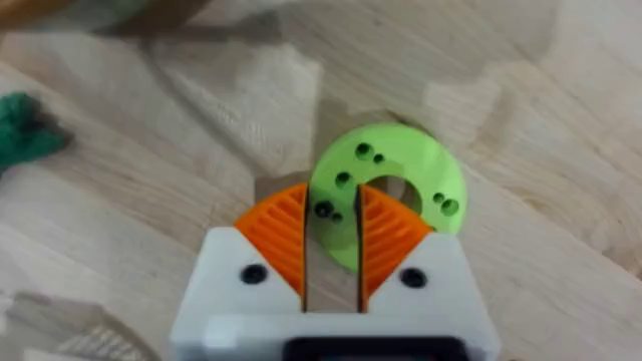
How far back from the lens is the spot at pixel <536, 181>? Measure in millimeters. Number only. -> 220
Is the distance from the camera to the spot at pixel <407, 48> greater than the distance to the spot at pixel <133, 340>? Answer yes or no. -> No
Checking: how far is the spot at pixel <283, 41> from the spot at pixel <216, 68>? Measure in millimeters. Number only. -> 39
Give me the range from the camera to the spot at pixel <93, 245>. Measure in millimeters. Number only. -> 226
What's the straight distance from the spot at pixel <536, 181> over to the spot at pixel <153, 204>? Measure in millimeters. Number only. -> 229
